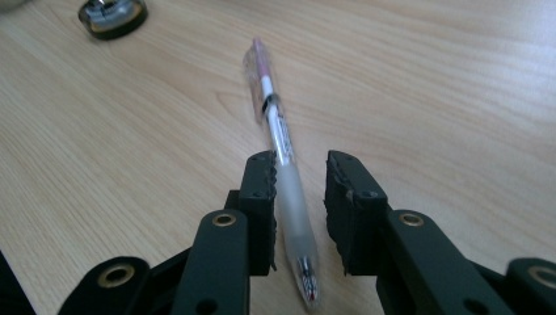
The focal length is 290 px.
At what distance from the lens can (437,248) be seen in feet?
0.191

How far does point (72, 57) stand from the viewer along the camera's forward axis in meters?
0.214

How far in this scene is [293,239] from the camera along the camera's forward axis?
9.1cm

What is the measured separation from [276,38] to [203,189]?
0.362 ft

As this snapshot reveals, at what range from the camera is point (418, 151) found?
0.411ft

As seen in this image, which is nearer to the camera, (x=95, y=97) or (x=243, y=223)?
(x=243, y=223)

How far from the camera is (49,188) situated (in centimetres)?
14.9

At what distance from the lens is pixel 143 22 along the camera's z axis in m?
0.223

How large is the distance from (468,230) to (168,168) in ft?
0.436

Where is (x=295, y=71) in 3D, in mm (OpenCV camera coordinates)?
(11, -50, 165)

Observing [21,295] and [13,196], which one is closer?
[21,295]

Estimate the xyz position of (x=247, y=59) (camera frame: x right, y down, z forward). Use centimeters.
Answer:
(-1.9, -6.0, 17.5)

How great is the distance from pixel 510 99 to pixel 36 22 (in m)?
0.360

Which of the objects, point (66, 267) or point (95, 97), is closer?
point (66, 267)

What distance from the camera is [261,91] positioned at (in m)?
0.153

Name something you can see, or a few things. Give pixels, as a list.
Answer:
- clear pen (272, 118)

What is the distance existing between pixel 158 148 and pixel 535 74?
7.56 inches

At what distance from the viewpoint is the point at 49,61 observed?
217 millimetres
